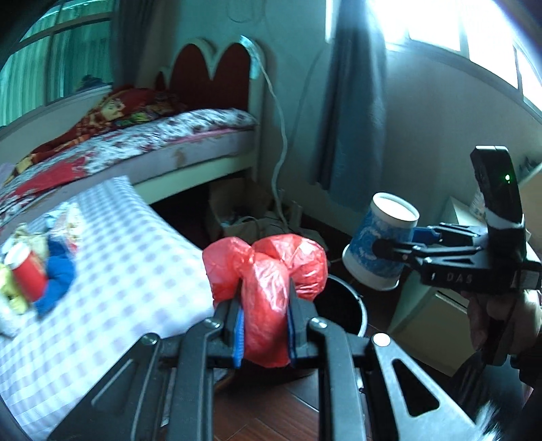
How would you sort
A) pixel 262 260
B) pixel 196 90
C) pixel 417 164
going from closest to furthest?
1. pixel 262 260
2. pixel 417 164
3. pixel 196 90

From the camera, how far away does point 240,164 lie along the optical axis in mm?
994

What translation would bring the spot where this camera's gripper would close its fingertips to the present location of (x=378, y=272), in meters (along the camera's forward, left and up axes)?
(0.051, -0.113, -0.007)

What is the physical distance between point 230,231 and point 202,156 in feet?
1.11

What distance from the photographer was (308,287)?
11.6 cm

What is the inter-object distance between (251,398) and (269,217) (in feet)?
2.39

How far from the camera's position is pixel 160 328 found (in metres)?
0.17

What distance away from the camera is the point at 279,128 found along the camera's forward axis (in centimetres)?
91.2

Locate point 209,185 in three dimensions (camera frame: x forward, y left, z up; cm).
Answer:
(98.4, 27.4, 22.7)

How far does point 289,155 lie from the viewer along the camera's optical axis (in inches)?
37.59

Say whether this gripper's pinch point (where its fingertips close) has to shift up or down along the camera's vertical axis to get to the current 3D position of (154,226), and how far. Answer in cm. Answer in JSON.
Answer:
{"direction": "up", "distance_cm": 4.2}

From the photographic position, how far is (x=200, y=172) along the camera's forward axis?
829 mm

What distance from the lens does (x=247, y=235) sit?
900 mm

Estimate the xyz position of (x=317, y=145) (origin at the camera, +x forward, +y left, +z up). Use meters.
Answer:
(0.667, -0.184, 0.301)

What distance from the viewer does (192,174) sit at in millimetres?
799

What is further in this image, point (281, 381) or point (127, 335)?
point (281, 381)

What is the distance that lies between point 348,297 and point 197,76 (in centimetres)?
147.0

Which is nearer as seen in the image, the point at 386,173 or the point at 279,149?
the point at 386,173

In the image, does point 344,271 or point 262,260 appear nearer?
point 262,260

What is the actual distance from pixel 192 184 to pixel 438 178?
0.98 metres

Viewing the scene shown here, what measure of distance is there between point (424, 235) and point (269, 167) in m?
0.95

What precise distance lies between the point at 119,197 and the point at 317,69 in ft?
2.83

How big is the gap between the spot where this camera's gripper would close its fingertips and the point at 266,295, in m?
0.04

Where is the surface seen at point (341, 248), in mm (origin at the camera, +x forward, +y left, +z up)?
(931, -365, -83)

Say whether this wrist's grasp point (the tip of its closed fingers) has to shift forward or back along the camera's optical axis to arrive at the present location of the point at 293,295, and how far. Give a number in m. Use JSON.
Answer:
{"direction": "back", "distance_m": 0.034}

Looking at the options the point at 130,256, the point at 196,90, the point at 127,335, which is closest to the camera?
the point at 127,335

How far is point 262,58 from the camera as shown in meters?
0.75
